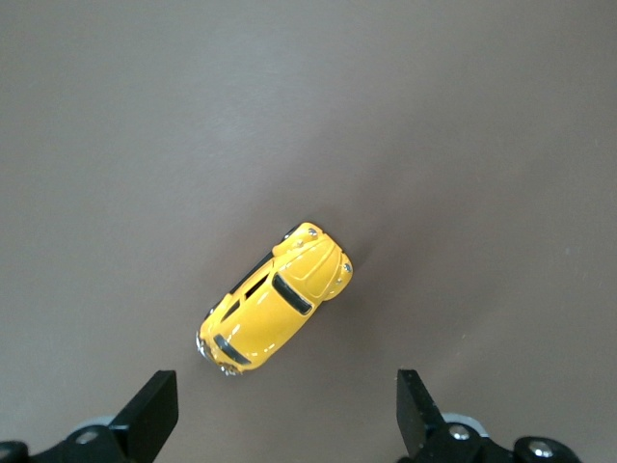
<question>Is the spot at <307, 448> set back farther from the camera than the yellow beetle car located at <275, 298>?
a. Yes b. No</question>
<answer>a</answer>
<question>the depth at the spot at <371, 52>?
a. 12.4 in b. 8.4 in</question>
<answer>b</answer>
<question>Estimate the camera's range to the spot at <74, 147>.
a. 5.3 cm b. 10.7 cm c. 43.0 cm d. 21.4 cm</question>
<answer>d</answer>
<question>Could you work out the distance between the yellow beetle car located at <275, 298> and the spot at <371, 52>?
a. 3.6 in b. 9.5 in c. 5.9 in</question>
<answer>c</answer>
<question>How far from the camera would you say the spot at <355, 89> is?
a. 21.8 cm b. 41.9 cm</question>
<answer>a</answer>
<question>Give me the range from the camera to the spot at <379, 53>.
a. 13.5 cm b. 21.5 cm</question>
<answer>b</answer>
